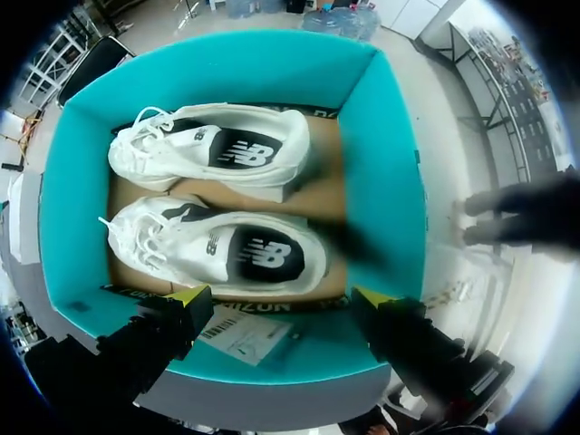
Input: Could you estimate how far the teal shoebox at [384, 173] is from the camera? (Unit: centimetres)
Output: around 15.4 cm
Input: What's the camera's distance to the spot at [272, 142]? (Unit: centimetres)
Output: around 20.6 cm
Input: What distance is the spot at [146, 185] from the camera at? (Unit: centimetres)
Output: around 22.0 cm
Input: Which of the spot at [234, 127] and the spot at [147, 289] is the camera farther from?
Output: the spot at [147, 289]
